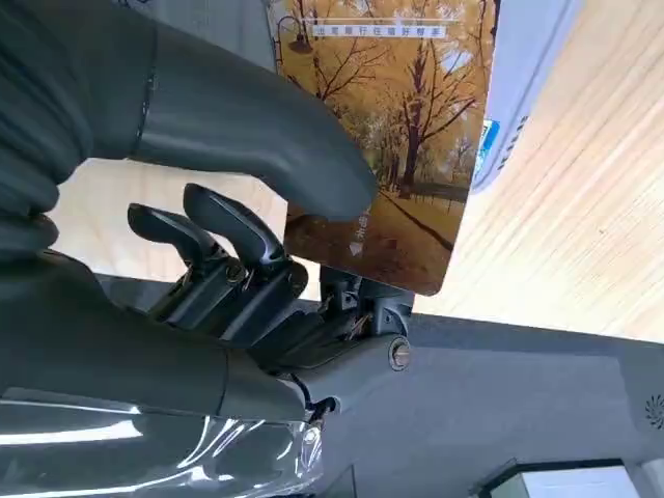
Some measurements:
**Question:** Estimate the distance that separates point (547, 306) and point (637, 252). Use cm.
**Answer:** 6.1

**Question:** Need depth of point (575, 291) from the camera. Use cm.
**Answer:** 26.6

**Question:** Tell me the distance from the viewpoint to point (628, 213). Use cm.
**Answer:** 22.2

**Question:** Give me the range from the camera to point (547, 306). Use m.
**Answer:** 0.276

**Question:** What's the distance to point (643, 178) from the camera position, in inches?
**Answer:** 8.1

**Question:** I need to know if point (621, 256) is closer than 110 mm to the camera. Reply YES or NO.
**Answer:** NO

